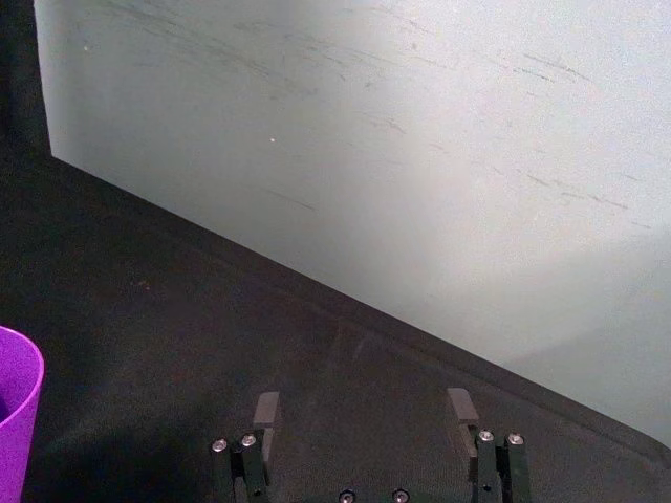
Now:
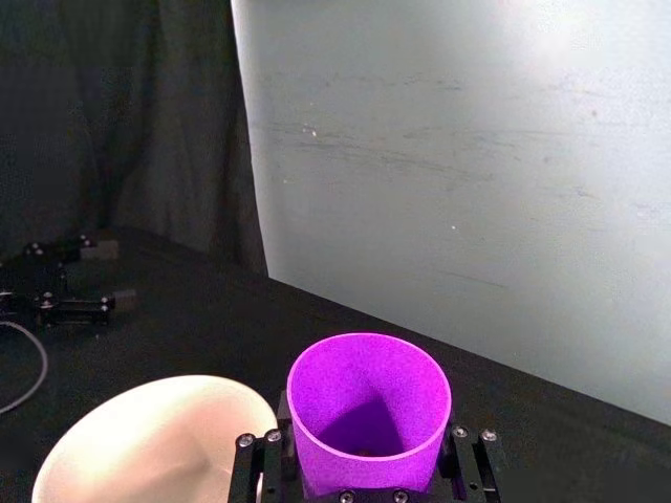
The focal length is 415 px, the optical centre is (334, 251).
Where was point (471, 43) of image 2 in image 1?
out of view
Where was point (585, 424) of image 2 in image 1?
[342, 322]
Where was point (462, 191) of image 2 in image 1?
[286, 101]
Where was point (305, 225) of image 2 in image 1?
[108, 111]
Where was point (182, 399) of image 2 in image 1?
out of view
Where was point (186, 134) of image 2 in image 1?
out of view
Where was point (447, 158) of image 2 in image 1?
[275, 62]
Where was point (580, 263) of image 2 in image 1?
[380, 193]
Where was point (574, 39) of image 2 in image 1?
out of view
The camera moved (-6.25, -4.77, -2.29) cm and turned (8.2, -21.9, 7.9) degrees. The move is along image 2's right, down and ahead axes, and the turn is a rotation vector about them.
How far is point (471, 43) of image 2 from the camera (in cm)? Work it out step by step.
Same point in image 1: out of view, so can't triangulate
Estimated depth ≈ 63.2 cm
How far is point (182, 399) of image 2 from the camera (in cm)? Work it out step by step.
Same point in image 1: out of view, so can't triangulate
Estimated depth ≈ 30.4 cm
